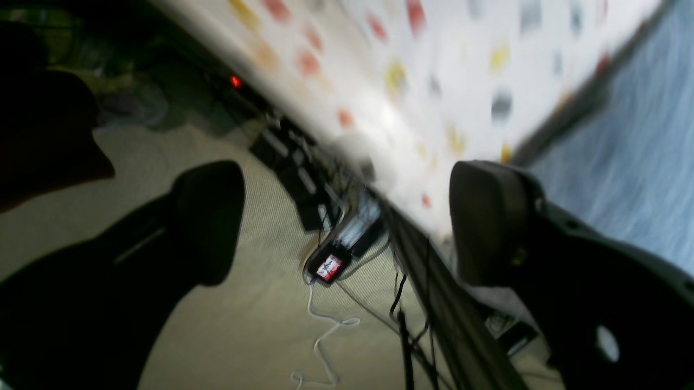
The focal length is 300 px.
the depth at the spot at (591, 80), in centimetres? 16 cm
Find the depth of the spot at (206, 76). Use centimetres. 83 cm
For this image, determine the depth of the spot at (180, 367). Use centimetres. 124 cm
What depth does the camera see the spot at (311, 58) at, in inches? 5 in
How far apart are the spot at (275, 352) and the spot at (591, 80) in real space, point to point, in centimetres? 138 cm
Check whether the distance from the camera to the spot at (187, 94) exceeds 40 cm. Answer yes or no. yes
